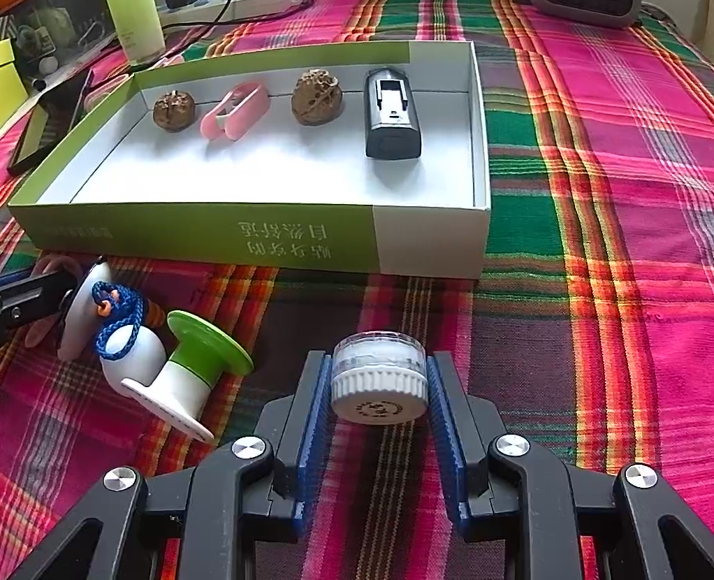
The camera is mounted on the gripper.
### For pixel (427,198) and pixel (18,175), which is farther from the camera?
Measured from the camera, the farther of pixel (427,198) and pixel (18,175) is pixel (18,175).

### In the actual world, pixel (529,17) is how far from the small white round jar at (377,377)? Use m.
Taking depth into account, pixel (529,17) and the small white round jar at (377,377) are 0.386 metres apart.

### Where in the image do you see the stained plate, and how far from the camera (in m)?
I can't tell, because I don't see any stained plate.

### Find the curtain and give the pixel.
No curtain in view, so I can't say.

